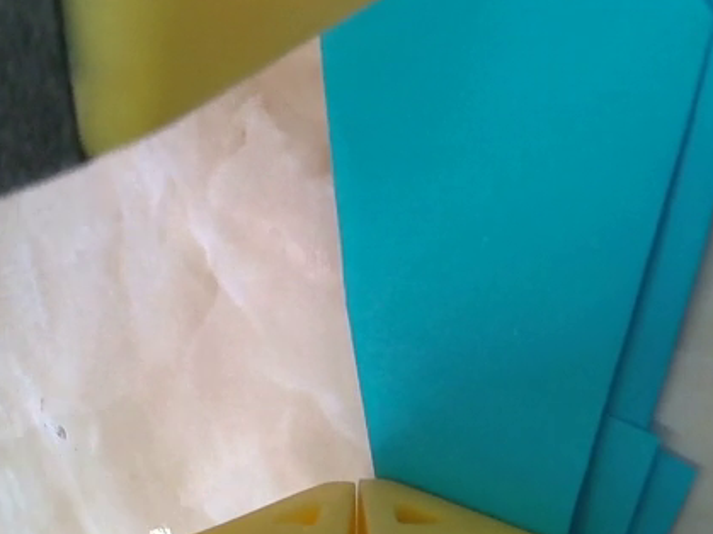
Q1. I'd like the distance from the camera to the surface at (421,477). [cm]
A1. 8.8 cm.

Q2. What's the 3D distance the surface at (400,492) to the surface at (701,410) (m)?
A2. About 0.037 m, straight-line.

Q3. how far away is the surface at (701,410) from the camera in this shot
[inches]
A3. About 2.6 in from the camera.

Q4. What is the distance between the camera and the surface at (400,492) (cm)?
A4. That's 8.5 cm.

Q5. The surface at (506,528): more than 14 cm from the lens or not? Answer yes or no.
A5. no

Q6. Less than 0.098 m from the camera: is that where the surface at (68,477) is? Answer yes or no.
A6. no

